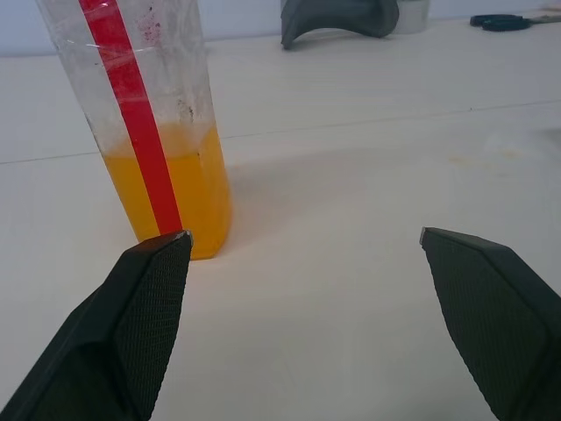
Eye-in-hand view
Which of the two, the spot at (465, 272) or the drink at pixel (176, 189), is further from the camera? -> I'd go with the drink at pixel (176, 189).
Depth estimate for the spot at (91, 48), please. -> 0.123 meters from the camera.
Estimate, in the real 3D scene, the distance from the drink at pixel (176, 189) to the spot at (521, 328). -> About 0.136 meters.
